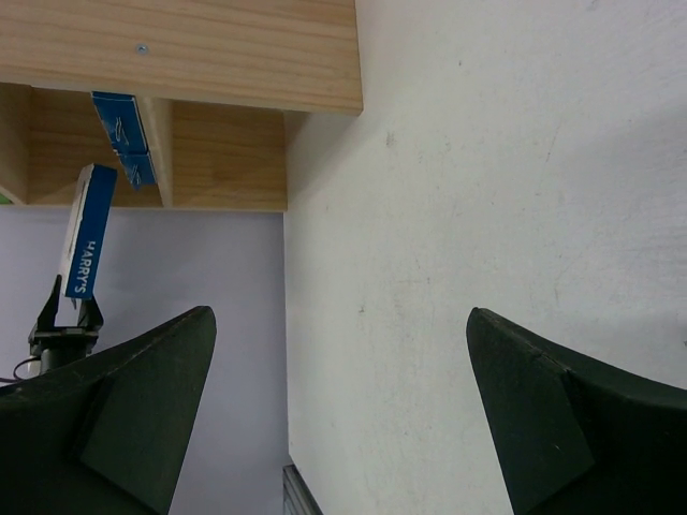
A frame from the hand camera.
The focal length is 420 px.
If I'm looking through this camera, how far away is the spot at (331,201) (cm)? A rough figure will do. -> approximately 54cm
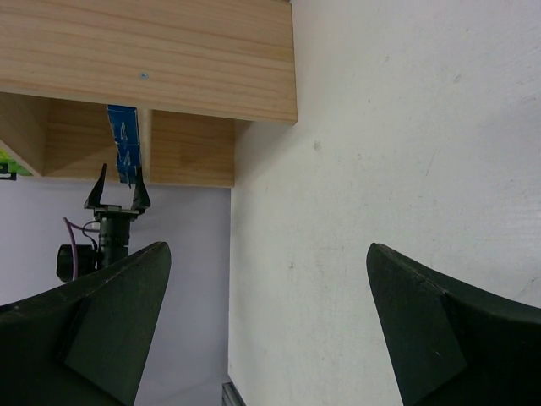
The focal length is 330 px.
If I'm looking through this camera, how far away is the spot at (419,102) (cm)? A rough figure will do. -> approximately 25cm
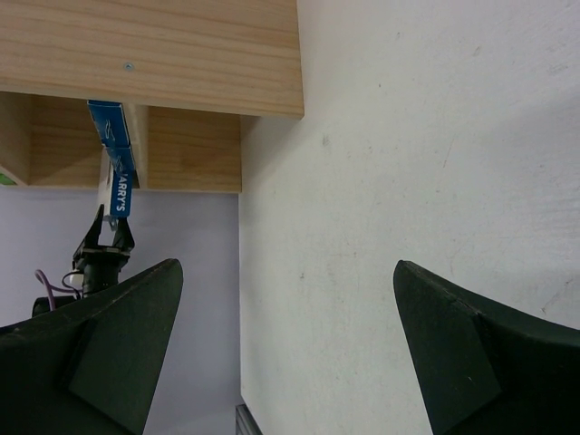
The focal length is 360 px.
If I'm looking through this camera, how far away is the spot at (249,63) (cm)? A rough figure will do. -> approximately 44cm
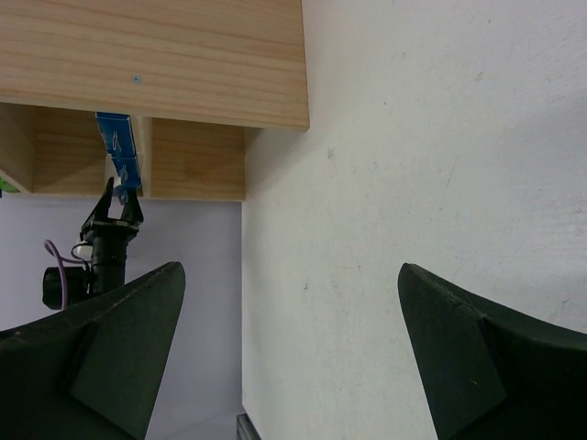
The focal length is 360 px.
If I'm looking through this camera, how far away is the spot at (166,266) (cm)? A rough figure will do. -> approximately 14cm
